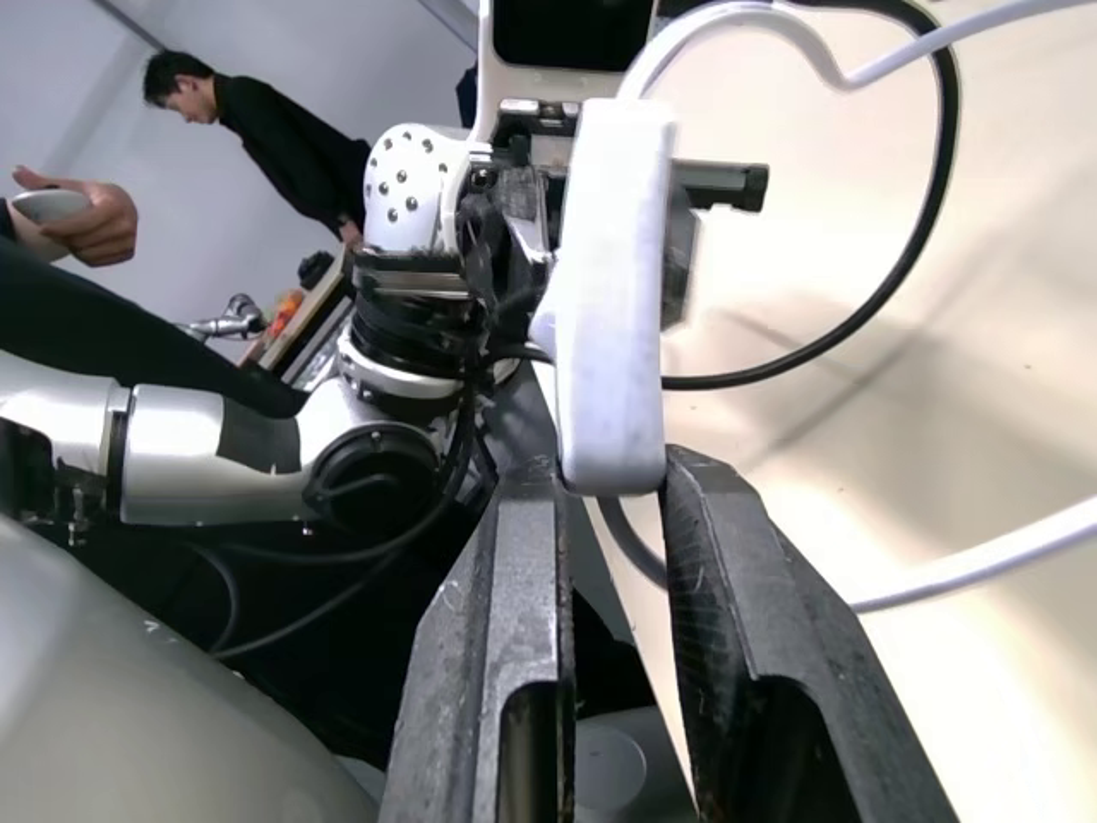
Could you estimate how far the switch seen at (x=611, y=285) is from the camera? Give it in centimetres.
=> 8.9 centimetres
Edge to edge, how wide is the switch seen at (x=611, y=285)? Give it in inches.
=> 0.6 inches
